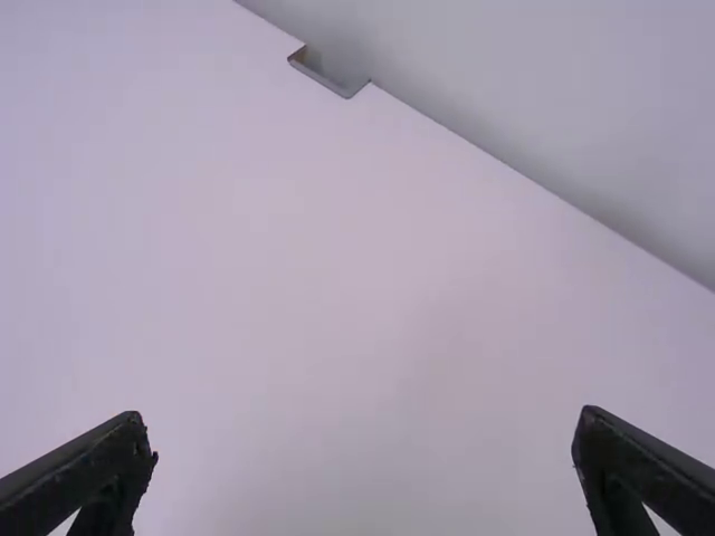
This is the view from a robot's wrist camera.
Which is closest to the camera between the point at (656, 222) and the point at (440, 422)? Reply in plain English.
The nearer one is the point at (440, 422).
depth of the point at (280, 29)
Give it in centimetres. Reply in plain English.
40 cm or so.
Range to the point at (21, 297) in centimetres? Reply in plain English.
It's 23 cm away.
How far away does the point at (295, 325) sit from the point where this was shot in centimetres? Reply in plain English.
I'd estimate 25 cm.
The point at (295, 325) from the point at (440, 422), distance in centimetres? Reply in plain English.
Estimated: 10 cm.
